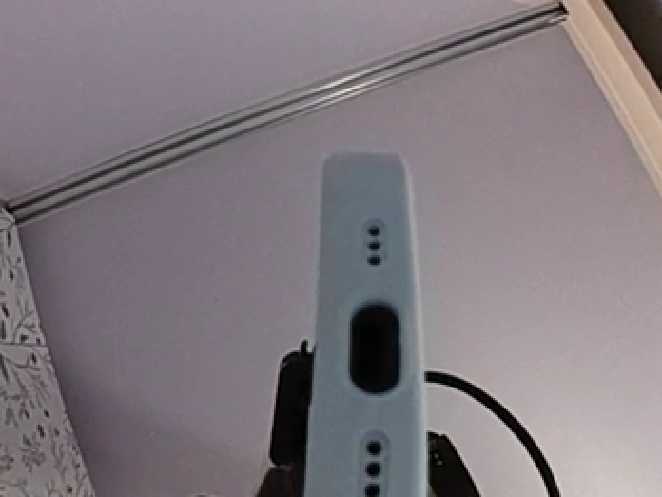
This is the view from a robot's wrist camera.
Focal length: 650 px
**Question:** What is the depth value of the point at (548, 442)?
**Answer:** 0.853 metres

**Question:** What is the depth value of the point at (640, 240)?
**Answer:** 0.925 metres

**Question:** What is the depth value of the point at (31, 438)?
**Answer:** 0.659 metres

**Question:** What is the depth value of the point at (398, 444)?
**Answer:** 0.067 metres

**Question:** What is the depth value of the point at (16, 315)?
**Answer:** 0.753 metres

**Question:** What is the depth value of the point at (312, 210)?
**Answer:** 0.929 metres

